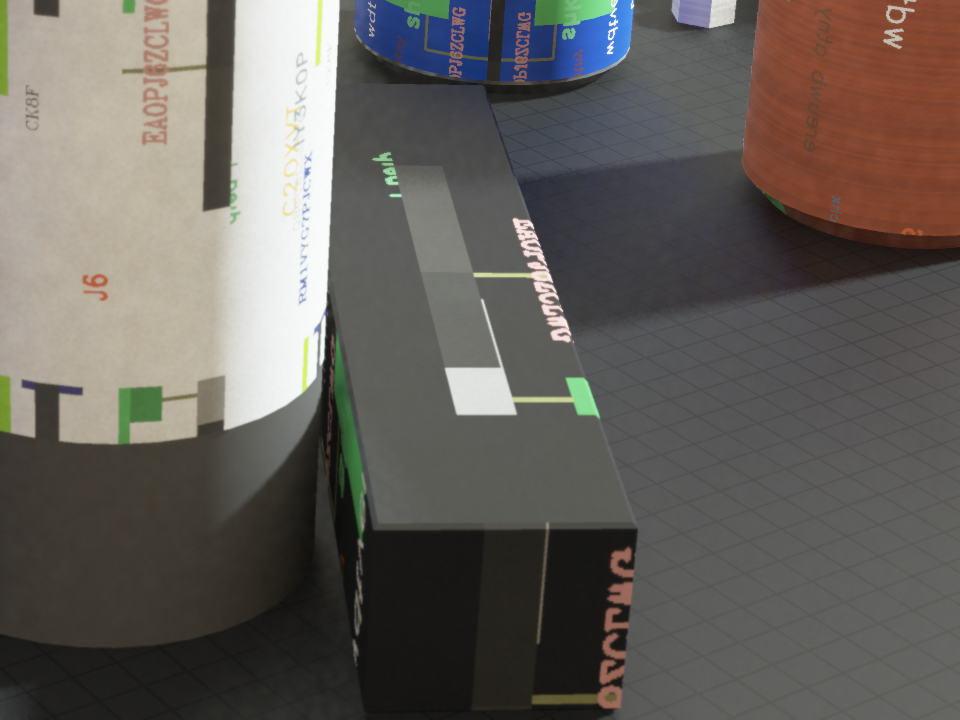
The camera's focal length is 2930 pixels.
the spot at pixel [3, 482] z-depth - 49.6 centimetres
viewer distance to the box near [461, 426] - 51.1 centimetres
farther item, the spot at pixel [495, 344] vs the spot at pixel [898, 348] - the spot at pixel [898, 348]
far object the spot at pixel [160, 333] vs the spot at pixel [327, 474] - the spot at pixel [327, 474]
